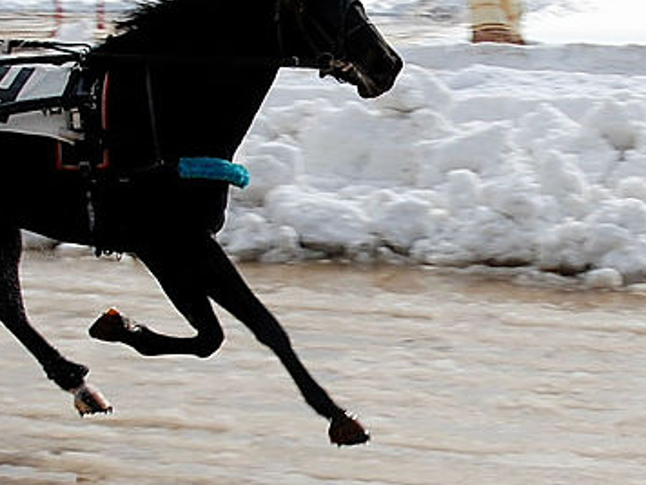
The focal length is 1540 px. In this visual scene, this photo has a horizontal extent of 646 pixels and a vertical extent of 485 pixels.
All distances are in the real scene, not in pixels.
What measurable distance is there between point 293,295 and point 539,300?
1.28 meters

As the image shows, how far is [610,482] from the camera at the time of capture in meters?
5.57

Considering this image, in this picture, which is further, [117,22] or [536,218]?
[536,218]

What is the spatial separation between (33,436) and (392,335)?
6.84ft

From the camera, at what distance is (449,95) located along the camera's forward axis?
1057 centimetres

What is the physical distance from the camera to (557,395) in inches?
259

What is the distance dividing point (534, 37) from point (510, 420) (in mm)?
12540

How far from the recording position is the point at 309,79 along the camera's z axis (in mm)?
12606

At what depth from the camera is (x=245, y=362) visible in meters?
7.01

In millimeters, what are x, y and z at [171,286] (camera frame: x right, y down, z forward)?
(-559, 161, 5676)

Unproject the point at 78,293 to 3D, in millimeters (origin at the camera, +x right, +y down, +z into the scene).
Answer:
(-1323, 277, 8302)

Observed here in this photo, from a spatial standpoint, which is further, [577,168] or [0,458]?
[577,168]

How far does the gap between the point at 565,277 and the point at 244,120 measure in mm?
3515

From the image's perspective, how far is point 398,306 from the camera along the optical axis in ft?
26.3

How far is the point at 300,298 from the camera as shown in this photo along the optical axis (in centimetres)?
817

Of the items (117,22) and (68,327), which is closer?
(117,22)

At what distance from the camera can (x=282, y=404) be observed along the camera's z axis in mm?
6456

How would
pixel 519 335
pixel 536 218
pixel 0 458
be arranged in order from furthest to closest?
pixel 536 218
pixel 519 335
pixel 0 458

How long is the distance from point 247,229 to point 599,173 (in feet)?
7.09

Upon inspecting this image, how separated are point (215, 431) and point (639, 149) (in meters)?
4.53

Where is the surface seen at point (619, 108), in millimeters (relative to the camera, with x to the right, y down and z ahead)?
(1871, -855, 10044)

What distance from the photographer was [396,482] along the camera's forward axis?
5540mm

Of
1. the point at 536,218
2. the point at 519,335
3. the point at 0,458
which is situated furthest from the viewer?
the point at 536,218
